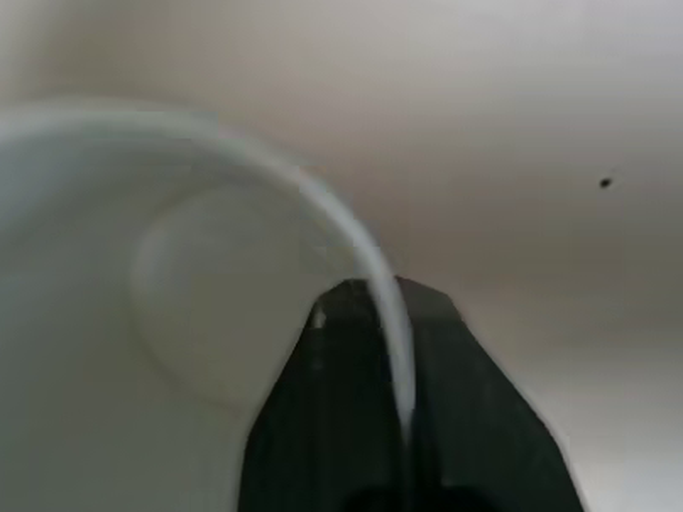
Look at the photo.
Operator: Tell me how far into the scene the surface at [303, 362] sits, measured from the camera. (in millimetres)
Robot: 68
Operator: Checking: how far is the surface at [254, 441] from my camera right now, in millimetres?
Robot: 62
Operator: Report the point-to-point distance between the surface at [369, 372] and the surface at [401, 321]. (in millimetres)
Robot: 8
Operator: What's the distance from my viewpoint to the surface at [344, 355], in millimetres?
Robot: 68
